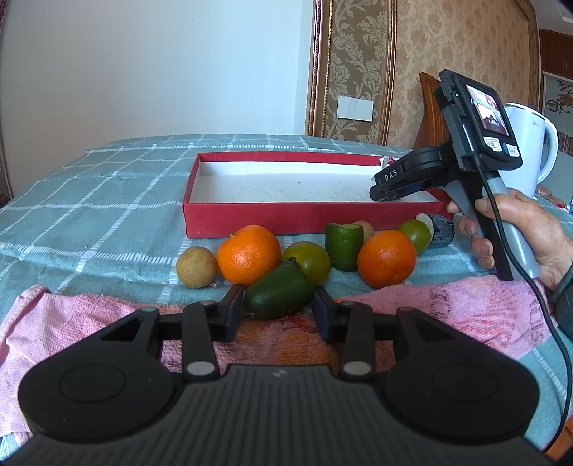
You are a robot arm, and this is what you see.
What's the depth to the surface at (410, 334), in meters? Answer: approximately 0.074m
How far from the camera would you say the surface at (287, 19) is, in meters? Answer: approximately 0.780m
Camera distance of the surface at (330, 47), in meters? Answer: approximately 0.807m
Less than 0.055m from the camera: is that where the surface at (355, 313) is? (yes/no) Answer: no
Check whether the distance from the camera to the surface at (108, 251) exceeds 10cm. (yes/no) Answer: yes
